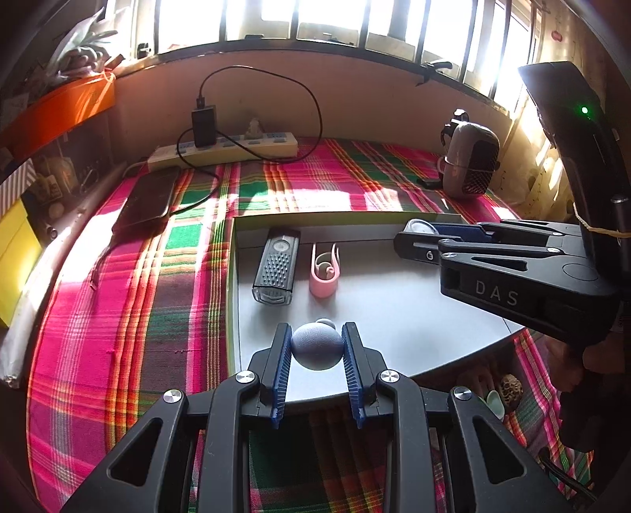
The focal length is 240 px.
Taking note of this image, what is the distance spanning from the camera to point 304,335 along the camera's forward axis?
10.9cm

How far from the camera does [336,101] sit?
0.417 meters

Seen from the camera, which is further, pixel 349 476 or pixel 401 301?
pixel 401 301

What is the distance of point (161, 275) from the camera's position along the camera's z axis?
183mm

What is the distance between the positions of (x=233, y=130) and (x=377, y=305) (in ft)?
1.446

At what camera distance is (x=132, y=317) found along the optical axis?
0.151 metres

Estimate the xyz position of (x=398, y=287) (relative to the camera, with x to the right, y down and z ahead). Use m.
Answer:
(0.071, 0.016, 0.199)

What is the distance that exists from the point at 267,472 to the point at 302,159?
1.314ft

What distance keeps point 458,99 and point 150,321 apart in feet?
2.376

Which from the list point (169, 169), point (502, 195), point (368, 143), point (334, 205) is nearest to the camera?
point (334, 205)

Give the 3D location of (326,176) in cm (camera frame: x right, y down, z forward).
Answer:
(1.5, -13.1, 33.1)

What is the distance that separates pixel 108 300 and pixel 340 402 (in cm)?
20.5

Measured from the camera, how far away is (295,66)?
0.347 meters

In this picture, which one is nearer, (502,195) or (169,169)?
(169,169)

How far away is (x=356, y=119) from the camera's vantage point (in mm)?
454

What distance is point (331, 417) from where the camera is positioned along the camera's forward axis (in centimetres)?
12.5

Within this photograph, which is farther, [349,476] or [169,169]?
[169,169]

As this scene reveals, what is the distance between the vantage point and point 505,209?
372 mm

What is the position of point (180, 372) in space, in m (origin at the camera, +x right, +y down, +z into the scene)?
(-0.089, 0.069, 0.132)

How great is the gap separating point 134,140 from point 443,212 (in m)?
0.601

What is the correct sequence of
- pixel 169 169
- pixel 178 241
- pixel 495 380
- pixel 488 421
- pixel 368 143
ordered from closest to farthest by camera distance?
pixel 488 421, pixel 495 380, pixel 178 241, pixel 169 169, pixel 368 143

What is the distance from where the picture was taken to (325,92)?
0.400 meters

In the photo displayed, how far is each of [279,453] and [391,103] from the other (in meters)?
0.598
